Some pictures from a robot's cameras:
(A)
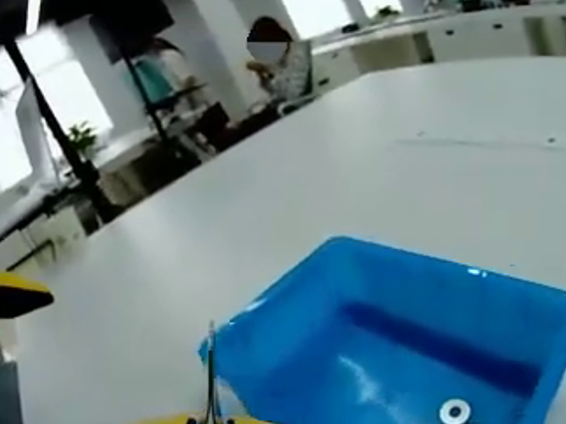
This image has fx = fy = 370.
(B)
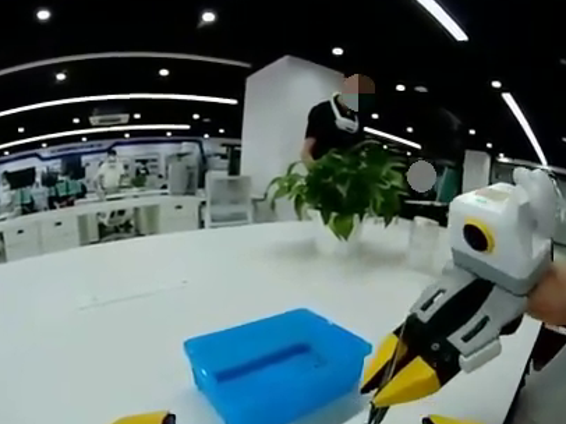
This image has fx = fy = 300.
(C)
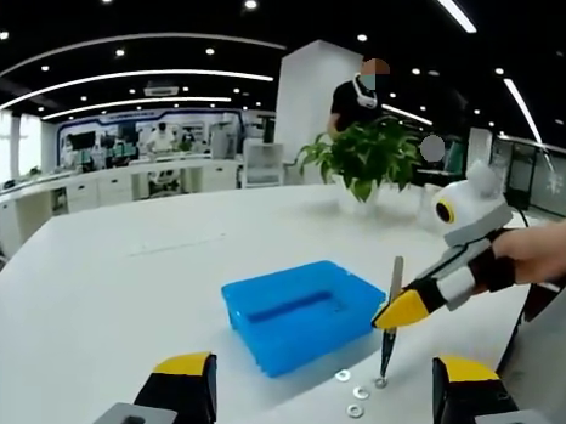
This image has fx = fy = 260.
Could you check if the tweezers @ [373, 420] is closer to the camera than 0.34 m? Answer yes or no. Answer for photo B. yes
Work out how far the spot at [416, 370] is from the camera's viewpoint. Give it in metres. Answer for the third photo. 0.21
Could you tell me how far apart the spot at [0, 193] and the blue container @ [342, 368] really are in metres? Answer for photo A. 4.30
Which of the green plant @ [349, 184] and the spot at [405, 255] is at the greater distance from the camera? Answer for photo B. spot at [405, 255]
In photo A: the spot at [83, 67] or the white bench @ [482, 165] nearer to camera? white bench @ [482, 165]
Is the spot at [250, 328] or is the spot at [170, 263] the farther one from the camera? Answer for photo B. spot at [170, 263]
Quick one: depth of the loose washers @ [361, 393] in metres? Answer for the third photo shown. 0.19
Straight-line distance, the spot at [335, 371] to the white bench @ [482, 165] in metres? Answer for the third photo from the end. 0.29
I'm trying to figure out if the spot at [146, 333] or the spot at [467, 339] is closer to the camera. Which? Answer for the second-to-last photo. spot at [467, 339]
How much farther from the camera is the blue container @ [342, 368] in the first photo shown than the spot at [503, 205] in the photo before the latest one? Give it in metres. 0.06
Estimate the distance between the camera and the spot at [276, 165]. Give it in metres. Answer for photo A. 0.61
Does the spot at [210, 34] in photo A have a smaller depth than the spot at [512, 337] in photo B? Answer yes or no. no
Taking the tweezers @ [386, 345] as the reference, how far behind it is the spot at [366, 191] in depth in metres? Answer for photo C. 0.54
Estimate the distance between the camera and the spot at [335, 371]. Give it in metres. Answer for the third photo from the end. 0.21
